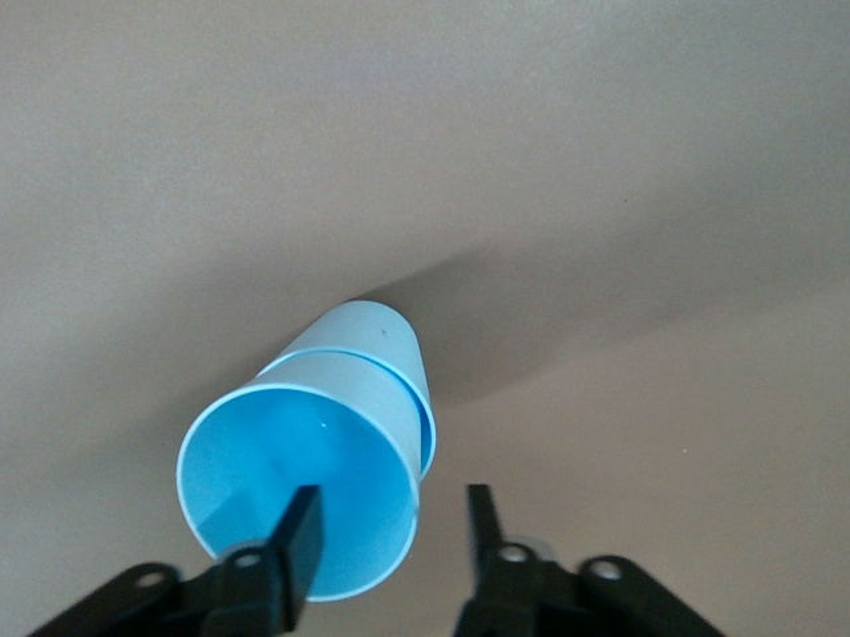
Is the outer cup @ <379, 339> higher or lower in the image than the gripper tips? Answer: higher
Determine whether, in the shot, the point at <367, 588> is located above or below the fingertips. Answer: below
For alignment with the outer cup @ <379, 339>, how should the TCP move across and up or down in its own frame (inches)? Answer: left by 0.3 inches and up by 1.9 inches
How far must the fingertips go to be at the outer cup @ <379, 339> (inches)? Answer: 2.5 inches
